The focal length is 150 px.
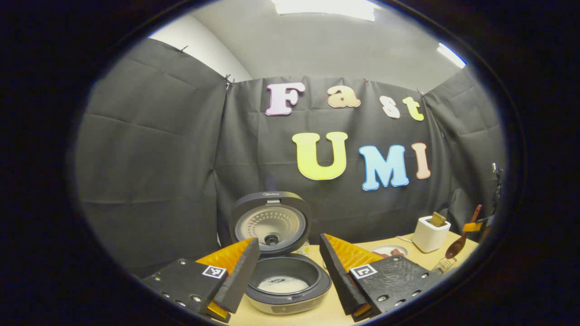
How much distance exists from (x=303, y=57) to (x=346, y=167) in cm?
238.2

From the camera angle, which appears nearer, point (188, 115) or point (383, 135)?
point (188, 115)

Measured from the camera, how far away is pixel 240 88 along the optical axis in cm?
108.6

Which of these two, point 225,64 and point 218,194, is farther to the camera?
point 225,64

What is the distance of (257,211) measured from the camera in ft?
1.19

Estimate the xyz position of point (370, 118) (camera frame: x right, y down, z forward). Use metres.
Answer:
(0.557, -0.356, 0.846)

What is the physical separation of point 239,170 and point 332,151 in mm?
601

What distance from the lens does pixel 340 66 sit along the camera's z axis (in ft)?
6.02

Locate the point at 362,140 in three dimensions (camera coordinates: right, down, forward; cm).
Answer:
(46.0, -17.0, 82.9)

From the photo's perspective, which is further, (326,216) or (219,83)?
(219,83)

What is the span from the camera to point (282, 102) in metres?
1.00

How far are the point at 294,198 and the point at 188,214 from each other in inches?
27.14

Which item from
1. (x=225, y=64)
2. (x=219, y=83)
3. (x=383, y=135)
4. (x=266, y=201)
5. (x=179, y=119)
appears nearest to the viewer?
(x=266, y=201)

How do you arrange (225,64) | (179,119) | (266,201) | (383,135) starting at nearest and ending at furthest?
(266,201) → (179,119) → (383,135) → (225,64)

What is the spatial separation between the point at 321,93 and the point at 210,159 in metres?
0.98

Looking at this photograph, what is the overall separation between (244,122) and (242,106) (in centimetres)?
18.5

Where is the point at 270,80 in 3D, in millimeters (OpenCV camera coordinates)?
(-170, -838, 1077)

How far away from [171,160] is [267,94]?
89.1 centimetres

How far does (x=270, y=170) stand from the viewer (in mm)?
875

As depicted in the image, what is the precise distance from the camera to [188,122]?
0.72m

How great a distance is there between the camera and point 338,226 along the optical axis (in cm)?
75.8

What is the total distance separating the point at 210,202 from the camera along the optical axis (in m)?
0.82

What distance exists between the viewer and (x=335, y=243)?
0.12 metres
